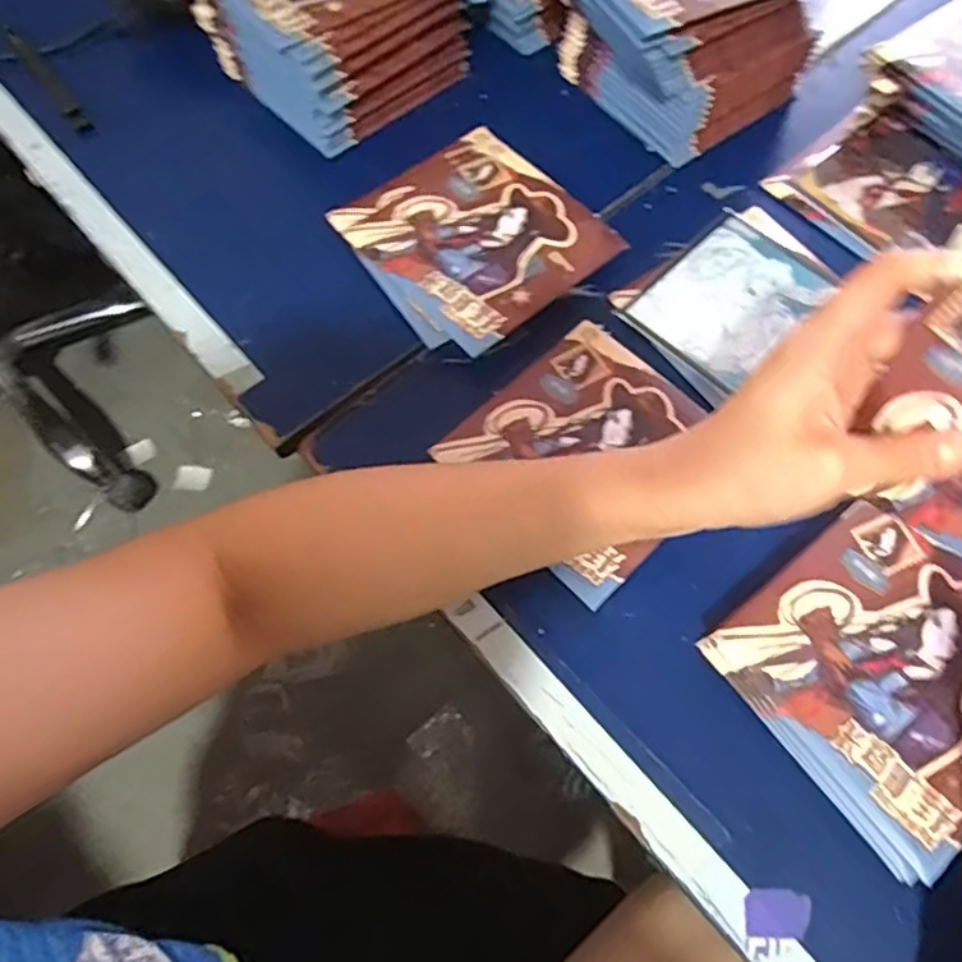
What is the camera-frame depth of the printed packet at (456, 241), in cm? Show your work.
Edges: (387, 298), (549, 176)
Actual span across the line of sight ≈ 11.9 cm
Apparent span = √((549 - 387)² + (298 - 176)²) = 203 px
Focal length ≈ 740 px
Distance from the camera = focal length · actual span / apparent span = 740 · 11.9 / 203 = 43.4 cm
